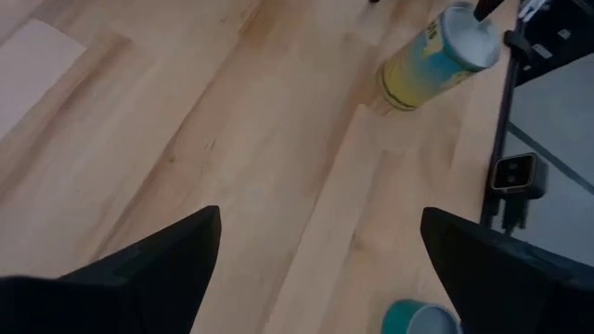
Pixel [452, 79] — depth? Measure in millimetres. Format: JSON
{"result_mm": 280}
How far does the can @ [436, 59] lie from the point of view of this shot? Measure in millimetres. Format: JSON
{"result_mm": 273}
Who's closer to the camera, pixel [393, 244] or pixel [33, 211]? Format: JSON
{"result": "pixel [33, 211]"}
